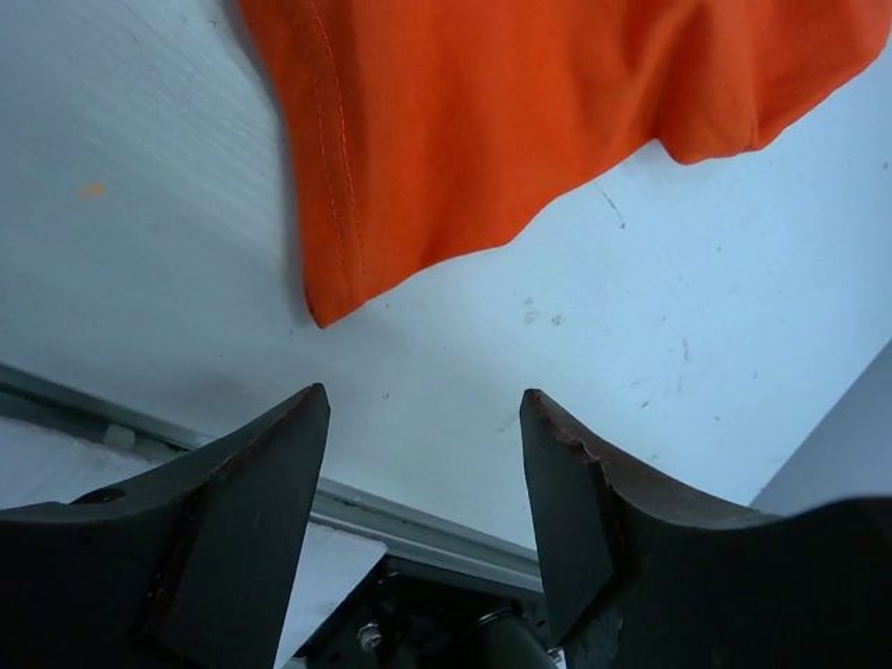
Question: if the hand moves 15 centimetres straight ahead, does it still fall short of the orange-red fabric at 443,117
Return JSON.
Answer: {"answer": false}

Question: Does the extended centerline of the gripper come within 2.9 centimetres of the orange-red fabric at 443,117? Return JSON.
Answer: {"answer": false}

